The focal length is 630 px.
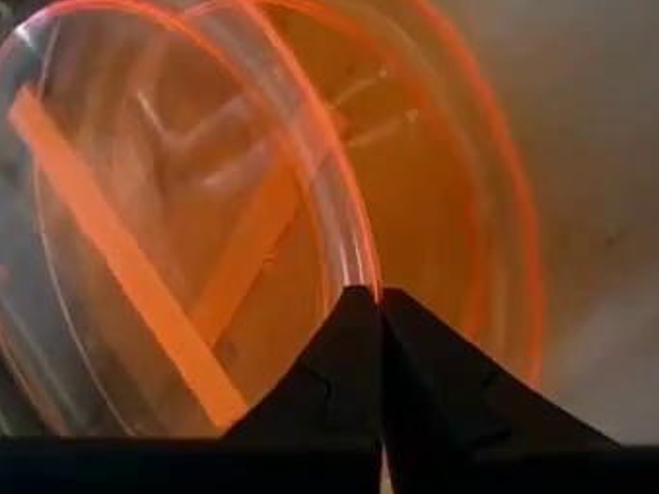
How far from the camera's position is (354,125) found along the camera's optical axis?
130mm

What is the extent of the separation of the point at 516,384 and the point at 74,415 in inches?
5.27

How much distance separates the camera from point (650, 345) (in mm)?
112

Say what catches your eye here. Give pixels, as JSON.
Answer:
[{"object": "small translucent orange plate", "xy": [191, 191]}]

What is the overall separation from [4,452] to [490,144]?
4.02 inches

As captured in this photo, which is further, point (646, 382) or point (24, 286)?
point (24, 286)

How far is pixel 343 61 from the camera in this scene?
130 mm

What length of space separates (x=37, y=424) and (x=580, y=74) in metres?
0.16

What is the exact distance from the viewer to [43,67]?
15.0cm

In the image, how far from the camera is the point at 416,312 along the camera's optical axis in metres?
0.09

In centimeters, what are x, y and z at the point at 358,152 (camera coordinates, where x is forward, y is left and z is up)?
(13.0, -0.6, 2.0)

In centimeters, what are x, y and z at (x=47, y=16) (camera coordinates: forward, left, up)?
(14.5, 6.7, 5.5)

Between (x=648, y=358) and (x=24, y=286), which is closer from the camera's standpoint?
(x=648, y=358)

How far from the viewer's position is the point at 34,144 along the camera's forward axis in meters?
0.16

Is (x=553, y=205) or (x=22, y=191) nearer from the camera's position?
(x=553, y=205)

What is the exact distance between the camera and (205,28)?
0.411 ft

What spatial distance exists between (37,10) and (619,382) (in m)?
0.15

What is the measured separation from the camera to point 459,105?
121mm
